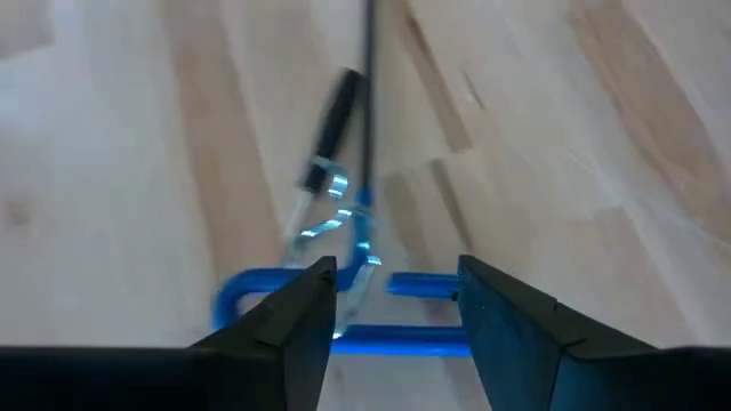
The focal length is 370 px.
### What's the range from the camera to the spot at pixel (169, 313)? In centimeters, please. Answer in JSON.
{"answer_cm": 14.6}

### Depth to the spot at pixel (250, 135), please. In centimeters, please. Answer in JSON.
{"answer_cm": 16.4}

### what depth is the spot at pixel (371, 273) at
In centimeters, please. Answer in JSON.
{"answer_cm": 14.2}

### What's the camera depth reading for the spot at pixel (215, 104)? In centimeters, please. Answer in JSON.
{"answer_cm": 17.0}

